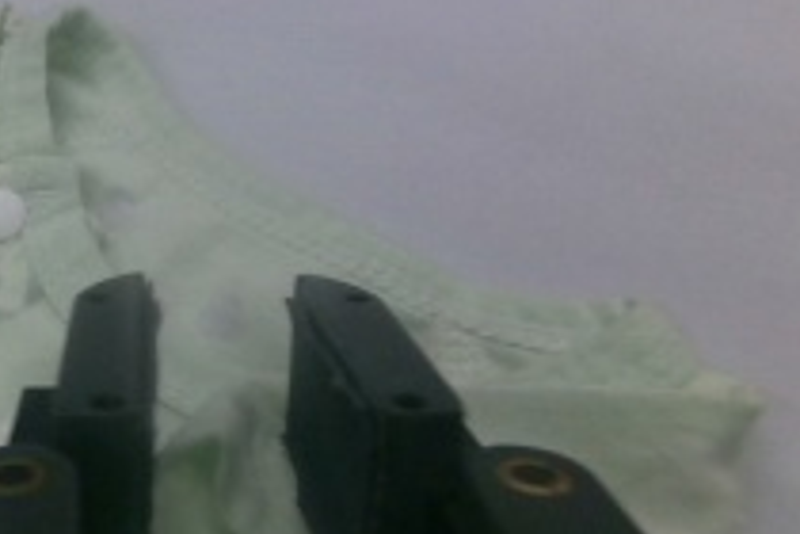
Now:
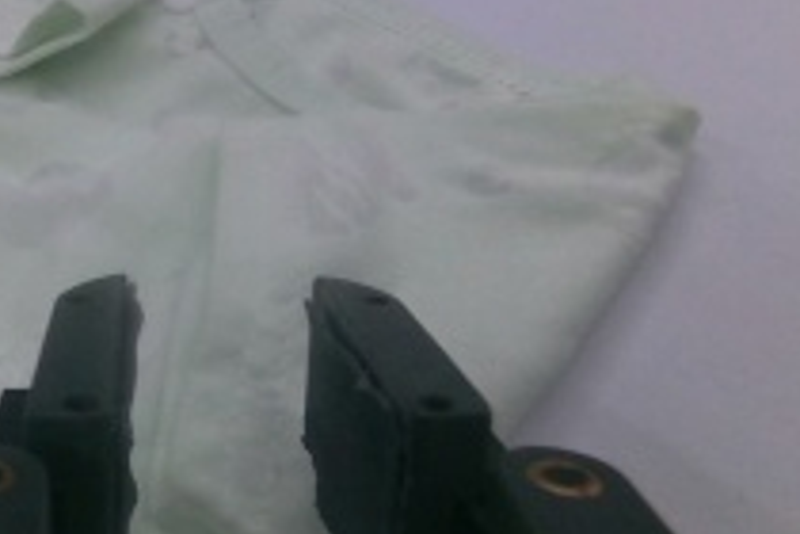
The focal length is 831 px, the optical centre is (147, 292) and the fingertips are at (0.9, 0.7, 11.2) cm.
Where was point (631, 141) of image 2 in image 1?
[672, 462]
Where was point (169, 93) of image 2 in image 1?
out of view
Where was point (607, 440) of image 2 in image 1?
out of view
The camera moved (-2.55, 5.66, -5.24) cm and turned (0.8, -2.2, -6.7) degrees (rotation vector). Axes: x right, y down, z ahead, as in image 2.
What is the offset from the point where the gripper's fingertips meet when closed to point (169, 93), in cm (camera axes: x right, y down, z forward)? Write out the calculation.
Same point in image 1: out of view, so can't triangulate
Estimated depth ≈ 18.3 cm
Right of the camera = (x - centre x) · depth / focal length = (169 - 147) · 18.3 / 831 = 0.5 cm
Down from the camera = (y - centre y) · depth / focal length = (93 - 292) · 18.3 / 831 = -4.4 cm
From the fingertips = (right, down, depth) - fingertips = (0.5, -4.4, 18.3) - (0.9, 0.7, 11.2) = (-0.4, -5.1, 7.1) cm
Would the fingertips close on that exact spot? no
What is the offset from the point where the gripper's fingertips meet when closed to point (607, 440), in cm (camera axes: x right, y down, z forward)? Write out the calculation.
Same point in image 1: out of view, so can't triangulate
Estimated depth ≈ 13.2 cm
Right of the camera = (x - centre x) · depth / focal length = (607 - 147) · 13.2 / 831 = 7.3 cm
Down from the camera = (y - centre y) · depth / focal length = (440 - 292) · 13.2 / 831 = 2.4 cm
From the fingertips = (right, down, depth) - fingertips = (7.3, 2.4, 13.2) - (0.9, 0.7, 11.2) = (6.4, 1.7, 2.0) cm
Would the fingertips close on that exact spot? no
